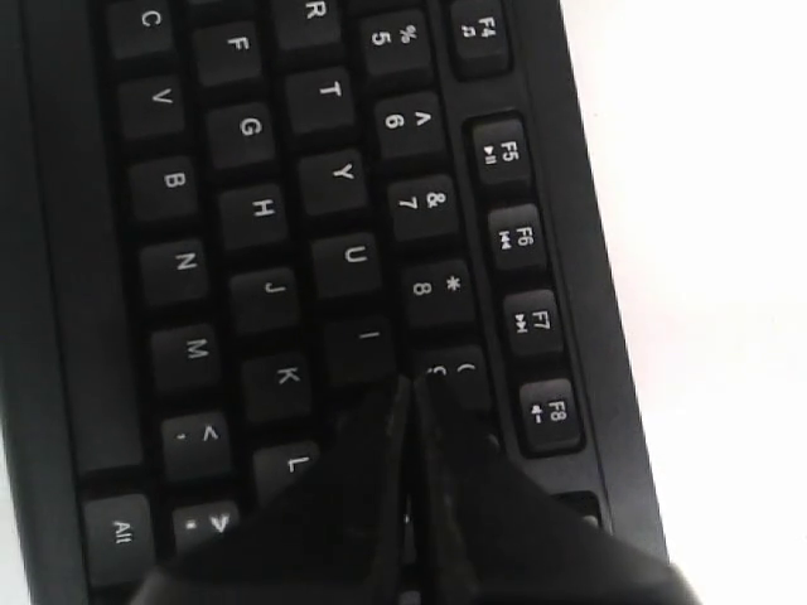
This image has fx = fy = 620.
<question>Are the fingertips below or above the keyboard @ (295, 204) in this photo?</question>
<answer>below</answer>
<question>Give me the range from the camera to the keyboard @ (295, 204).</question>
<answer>approximately 140 mm</answer>
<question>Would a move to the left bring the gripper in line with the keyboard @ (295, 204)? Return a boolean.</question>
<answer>true</answer>
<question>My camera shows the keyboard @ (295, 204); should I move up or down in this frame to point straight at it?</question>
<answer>up</answer>
